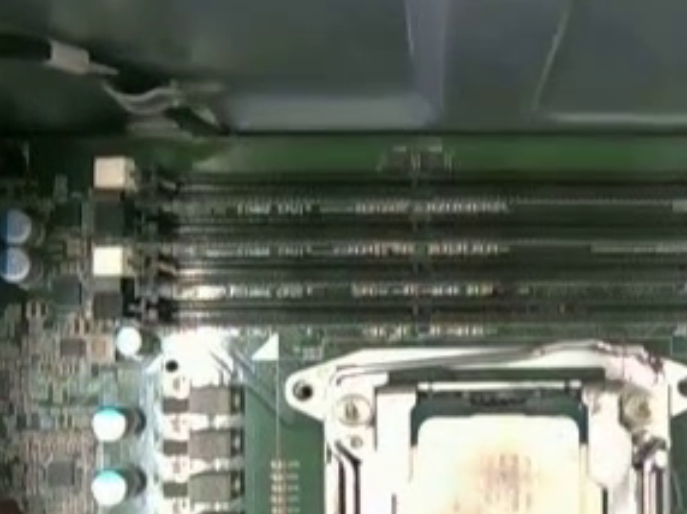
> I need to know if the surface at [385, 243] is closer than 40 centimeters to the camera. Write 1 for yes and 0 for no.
1
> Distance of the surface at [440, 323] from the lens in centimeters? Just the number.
23.4
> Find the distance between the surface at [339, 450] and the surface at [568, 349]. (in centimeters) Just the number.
6.1
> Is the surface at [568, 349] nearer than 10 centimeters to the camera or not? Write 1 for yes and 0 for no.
0
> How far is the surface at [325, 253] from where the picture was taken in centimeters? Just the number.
24.0
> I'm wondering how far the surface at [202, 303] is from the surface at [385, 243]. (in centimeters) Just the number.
4.7
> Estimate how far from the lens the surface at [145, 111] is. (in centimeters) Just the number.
23.3
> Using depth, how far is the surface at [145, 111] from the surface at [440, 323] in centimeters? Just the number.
8.5
